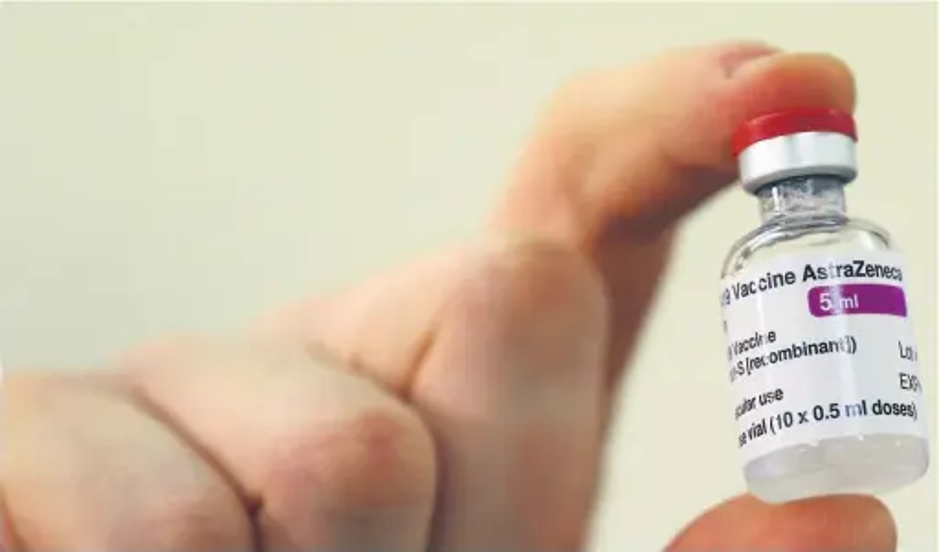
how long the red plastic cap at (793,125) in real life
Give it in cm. 1.6 centimeters
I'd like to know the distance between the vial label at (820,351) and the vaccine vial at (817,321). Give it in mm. 4 millimeters
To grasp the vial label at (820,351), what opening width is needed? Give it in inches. 0.9 inches
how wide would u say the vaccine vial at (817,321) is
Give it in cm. 2.4 centimeters
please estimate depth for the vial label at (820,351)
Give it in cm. 23.4 centimeters
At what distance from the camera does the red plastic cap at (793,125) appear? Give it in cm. 24.5 centimeters
